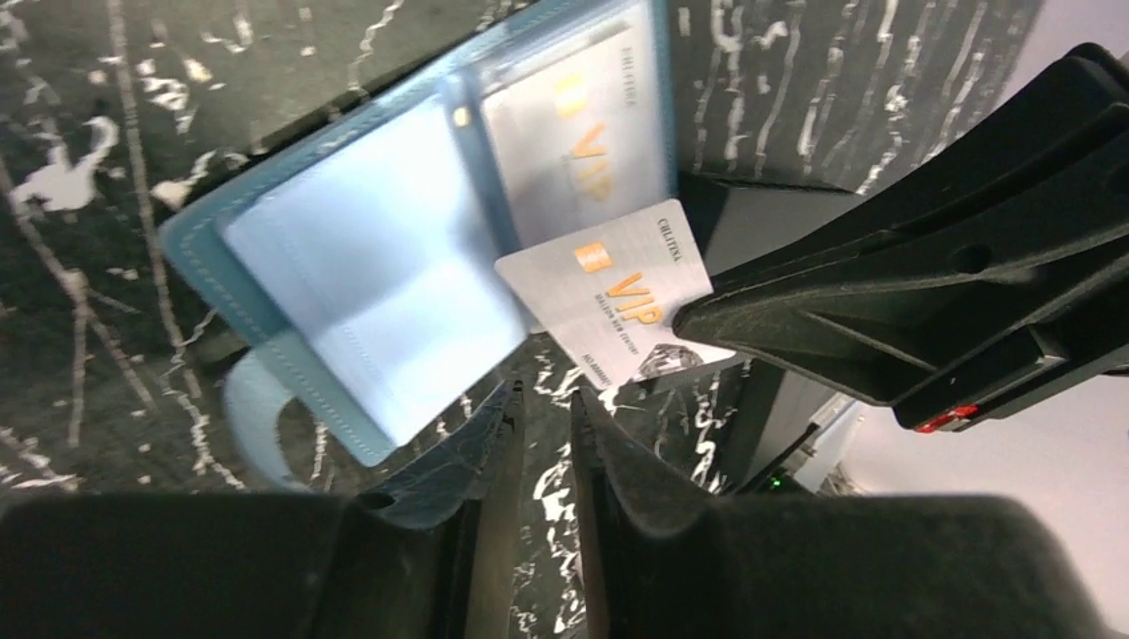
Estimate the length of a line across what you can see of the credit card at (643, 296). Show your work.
True size ≈ 5.1 cm
Edge pixels: (548, 330), (706, 275)
Size in pixels = √((706 - 548)² + (330 - 275)²) = 167 px
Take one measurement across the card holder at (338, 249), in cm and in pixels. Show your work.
True size ≈ 14.8 cm
Edge pixels: (247, 355), (668, 107)
Size in pixels = √((668 - 247)² + (355 - 107)²) = 489 px
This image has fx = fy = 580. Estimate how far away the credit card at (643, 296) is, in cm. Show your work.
Depth = focal length · true size / size in pixels = 580 · 5.1 / 167 = 17.7 cm
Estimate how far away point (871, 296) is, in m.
0.167
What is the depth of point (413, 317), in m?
0.170
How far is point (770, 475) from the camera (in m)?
0.591
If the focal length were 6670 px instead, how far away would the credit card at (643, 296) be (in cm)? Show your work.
Depth = focal length · true size / size in pixels = 6670 · 5.1 / 167 = 203.7 cm
